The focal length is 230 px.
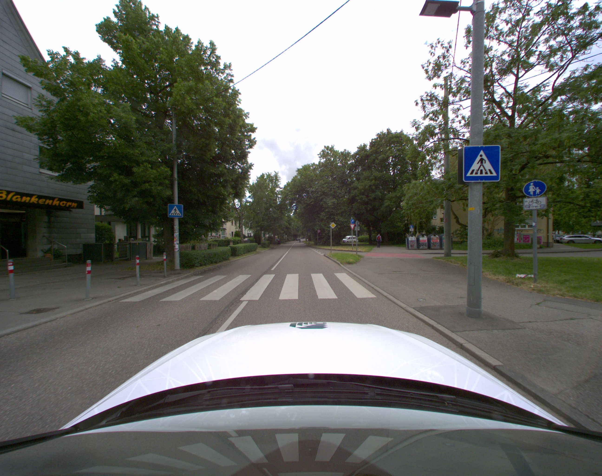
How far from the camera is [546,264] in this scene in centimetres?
893

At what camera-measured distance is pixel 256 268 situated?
1182cm

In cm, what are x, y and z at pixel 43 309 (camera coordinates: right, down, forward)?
(-572, 156, 492)

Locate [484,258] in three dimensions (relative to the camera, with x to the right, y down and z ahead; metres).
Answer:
(9.52, 1.15, 11.99)

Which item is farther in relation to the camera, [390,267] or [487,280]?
[390,267]

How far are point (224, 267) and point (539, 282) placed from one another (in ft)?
40.9

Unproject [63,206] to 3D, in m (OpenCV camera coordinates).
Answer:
(-11.52, -1.41, 10.76)

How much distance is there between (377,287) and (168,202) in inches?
446

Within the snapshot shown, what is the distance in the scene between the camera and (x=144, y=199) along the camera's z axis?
9053 mm

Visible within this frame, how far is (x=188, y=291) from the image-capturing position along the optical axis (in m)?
6.75

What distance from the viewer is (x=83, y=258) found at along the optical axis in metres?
12.9

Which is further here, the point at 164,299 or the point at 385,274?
the point at 385,274

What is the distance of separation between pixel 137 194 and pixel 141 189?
0.37m

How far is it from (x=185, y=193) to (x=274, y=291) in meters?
9.81

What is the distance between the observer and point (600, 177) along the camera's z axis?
8908 millimetres

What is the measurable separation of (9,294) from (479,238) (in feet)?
108

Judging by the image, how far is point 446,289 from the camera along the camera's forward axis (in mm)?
6142

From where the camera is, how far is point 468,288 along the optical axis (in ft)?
20.6

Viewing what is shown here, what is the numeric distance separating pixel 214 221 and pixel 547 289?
1360cm

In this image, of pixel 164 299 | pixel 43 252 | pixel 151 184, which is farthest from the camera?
pixel 43 252

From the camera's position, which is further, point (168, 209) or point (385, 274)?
point (168, 209)

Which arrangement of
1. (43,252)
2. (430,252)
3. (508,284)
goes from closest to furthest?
(508,284), (43,252), (430,252)

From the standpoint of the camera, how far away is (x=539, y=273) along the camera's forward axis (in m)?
7.26
